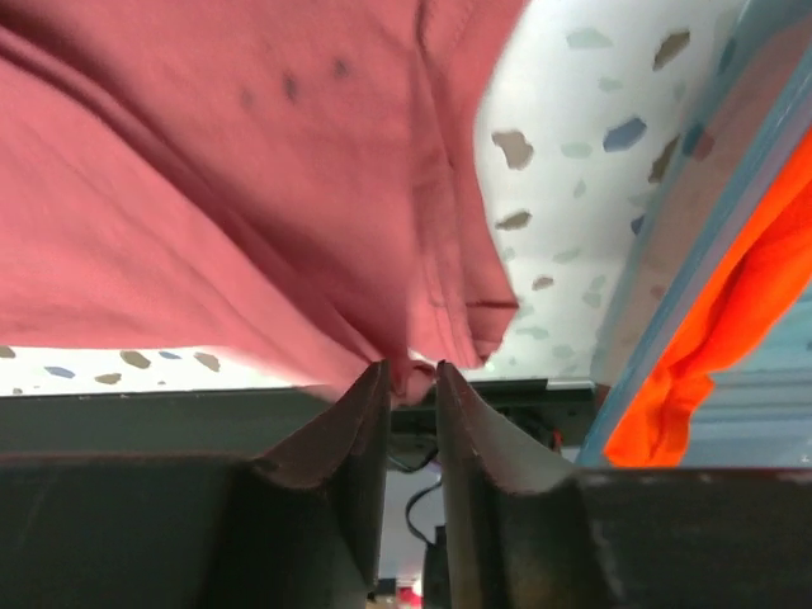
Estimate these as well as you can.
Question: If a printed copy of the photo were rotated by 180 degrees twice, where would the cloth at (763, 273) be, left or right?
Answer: right

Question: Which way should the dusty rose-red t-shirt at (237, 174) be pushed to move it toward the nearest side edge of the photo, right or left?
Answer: left

